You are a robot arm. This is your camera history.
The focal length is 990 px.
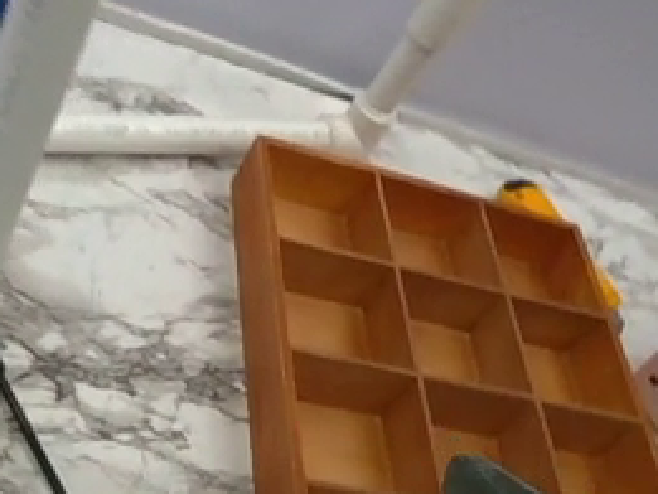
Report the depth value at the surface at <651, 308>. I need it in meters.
Approx. 0.823 m.
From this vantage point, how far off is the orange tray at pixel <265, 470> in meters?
Approx. 0.525 m.
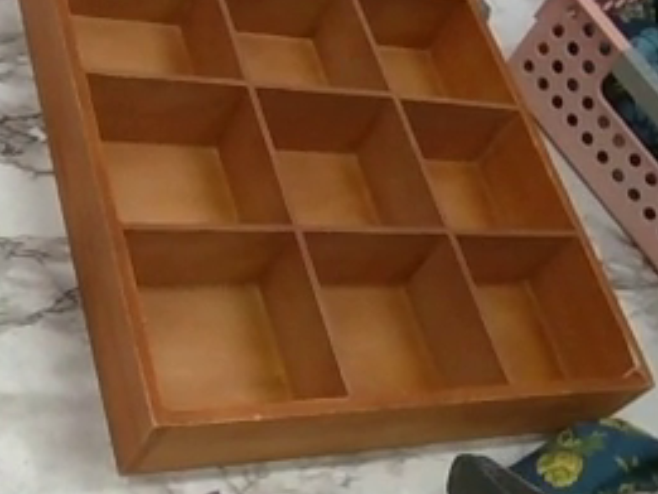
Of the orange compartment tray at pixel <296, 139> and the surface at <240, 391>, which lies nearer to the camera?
The surface at <240, 391>.
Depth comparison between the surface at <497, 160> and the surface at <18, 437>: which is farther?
The surface at <497, 160>.
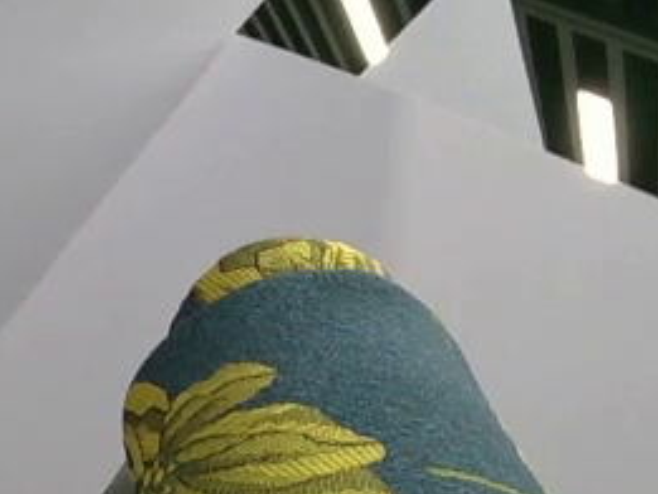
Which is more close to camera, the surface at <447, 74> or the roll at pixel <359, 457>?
The roll at pixel <359, 457>.
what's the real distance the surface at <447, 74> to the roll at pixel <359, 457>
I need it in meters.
Approx. 1.049 m.
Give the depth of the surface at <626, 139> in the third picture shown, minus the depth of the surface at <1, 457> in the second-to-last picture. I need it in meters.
2.757 m.
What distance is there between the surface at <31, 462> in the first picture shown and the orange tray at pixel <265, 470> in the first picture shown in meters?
Approx. 0.125 m.
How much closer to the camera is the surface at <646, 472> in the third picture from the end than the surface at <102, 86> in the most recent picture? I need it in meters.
0.153 m.
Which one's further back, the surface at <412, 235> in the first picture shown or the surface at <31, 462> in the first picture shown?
The surface at <412, 235> in the first picture shown.
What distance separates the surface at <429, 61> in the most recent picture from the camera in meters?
Approx. 1.073 m.
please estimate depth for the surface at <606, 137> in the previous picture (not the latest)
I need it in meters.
Approx. 0.617 m.
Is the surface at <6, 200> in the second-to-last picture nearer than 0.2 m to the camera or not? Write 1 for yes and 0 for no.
0
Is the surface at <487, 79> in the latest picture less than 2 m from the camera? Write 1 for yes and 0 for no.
1
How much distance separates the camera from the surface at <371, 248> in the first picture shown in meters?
Approx. 0.669 m.
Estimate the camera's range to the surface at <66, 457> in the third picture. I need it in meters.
Approx. 0.727 m.
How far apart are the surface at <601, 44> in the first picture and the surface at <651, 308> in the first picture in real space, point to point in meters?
Approx. 0.218 m.
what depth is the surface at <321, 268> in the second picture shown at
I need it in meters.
Approx. 0.475 m.
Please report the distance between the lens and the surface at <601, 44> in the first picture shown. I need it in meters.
Approx. 0.844 m.
